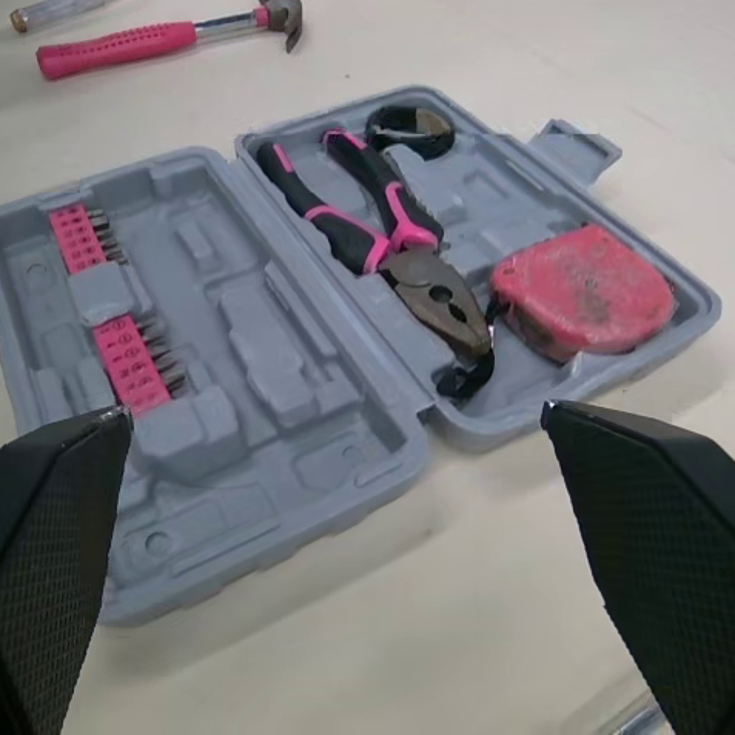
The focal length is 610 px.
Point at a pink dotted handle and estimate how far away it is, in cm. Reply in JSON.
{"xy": [59, 60], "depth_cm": 38.2}
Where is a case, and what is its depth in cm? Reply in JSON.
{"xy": [293, 433], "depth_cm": 20.9}
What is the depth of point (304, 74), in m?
0.382
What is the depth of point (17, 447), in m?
0.074
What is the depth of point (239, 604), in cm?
18.1
